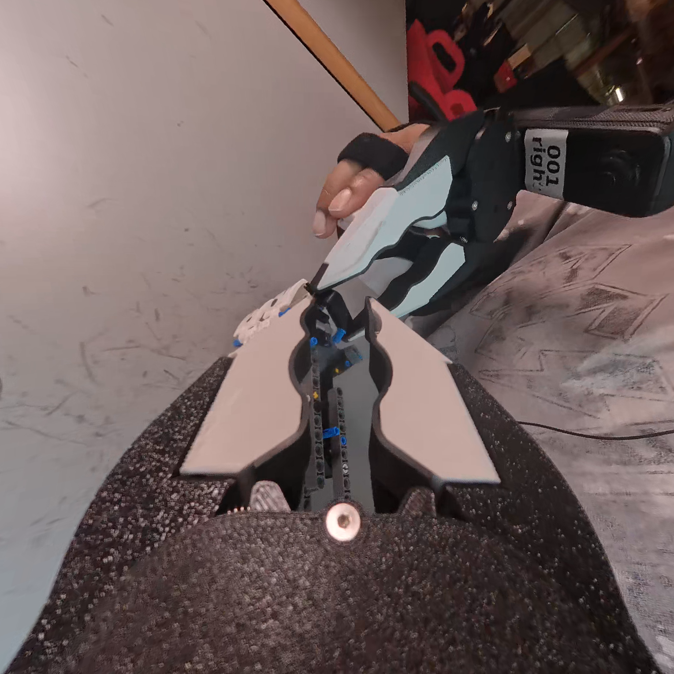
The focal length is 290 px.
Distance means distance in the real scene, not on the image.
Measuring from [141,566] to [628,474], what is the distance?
24.2 centimetres

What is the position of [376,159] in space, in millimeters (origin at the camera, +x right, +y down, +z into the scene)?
(23, -100, 164)

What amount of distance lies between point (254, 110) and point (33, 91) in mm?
204

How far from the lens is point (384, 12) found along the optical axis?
2.617ft

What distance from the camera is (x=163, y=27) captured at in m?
0.289

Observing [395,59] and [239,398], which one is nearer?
[239,398]

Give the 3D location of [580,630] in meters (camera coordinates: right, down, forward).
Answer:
(0.033, 0.040, 0.041)

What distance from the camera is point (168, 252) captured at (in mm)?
216

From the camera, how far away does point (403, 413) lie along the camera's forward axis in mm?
77

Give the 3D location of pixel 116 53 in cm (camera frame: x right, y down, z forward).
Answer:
(-18.4, -23.8, 24.5)

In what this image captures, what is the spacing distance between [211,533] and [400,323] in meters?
0.087

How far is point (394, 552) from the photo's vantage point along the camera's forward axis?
48 millimetres

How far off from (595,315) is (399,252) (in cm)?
15.3

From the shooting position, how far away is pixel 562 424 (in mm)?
202

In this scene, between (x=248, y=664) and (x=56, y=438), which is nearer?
(x=248, y=664)

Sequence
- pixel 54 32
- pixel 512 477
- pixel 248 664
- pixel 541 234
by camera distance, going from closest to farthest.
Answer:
pixel 248 664 → pixel 512 477 → pixel 54 32 → pixel 541 234

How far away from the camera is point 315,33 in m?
0.460

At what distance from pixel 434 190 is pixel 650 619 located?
25.0cm

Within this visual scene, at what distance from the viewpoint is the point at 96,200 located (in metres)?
0.197

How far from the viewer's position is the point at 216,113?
29.5 centimetres

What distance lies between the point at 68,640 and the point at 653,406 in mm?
265

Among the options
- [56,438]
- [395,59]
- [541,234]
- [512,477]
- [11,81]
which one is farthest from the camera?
[395,59]
